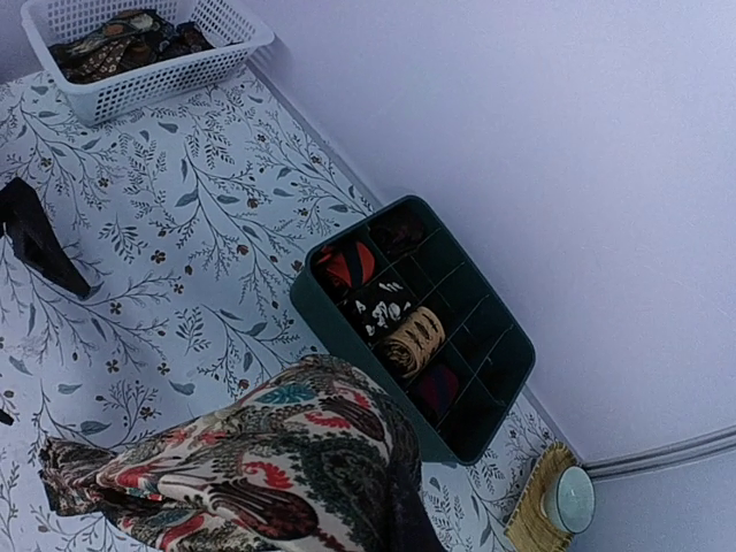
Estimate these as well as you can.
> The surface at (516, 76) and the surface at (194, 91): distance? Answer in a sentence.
The surface at (516, 76) and the surface at (194, 91) sit about 47.6 cm from each other.
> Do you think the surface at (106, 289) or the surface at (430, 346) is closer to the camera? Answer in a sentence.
Out of the surface at (106, 289) and the surface at (430, 346), closest to the camera is the surface at (106, 289).
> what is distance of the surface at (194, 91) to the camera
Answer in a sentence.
The camera sees the surface at (194, 91) at a depth of 53.5 cm.
